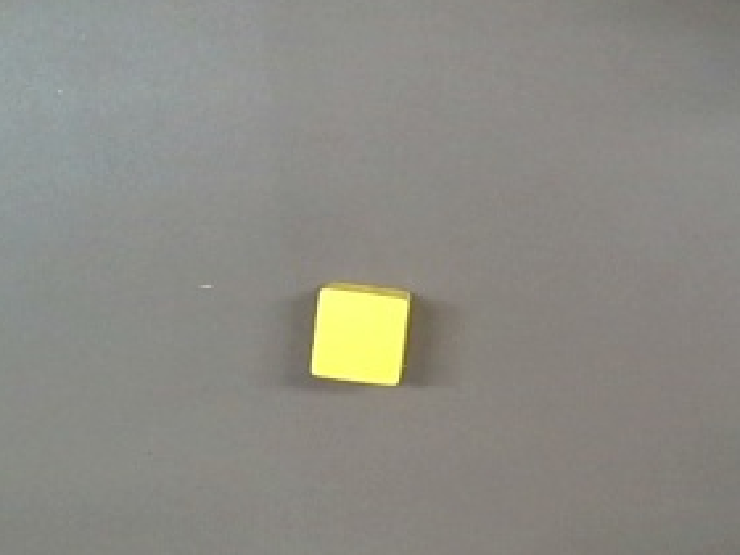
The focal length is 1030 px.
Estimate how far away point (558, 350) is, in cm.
61.3
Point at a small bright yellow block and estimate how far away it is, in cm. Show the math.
Location: (358, 318)
Opposite edges: (355, 383), (365, 285)
Apparent span = sqrt((365 - 355)**2 + (383 - 285)**2) = 99 px
Real span ~ 5.4 cm
Distance from the camera = focal length * real span / apparent span = 1030 * 5.4 / 99 = 56.2 cm
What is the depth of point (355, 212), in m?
0.61
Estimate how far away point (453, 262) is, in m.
0.61
